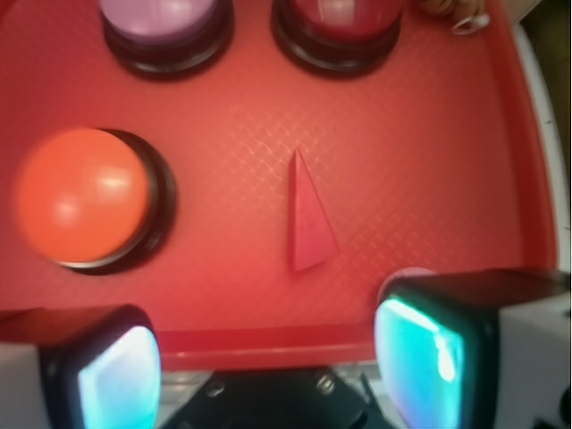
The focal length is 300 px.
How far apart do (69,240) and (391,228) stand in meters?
0.18

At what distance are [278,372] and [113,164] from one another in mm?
141

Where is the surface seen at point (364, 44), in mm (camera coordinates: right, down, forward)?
(58, -110, 179)

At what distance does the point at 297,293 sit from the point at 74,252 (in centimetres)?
12.4

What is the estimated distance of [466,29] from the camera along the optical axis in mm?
204

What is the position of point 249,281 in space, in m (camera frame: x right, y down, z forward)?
(-0.013, 0.038, 0.179)

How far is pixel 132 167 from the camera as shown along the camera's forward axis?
151mm

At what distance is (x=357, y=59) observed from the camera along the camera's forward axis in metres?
0.19

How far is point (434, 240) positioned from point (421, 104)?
0.309 feet

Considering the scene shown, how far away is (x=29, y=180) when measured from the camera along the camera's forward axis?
0.478 feet

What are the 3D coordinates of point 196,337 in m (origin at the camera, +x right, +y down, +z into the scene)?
(-0.044, 0.069, 0.170)

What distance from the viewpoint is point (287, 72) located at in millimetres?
196

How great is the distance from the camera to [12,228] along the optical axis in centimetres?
17.7

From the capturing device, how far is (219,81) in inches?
7.59

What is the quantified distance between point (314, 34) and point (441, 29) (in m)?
0.11

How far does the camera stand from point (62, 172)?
0.479 ft

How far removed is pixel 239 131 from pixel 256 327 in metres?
0.12

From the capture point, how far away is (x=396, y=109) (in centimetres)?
19.7
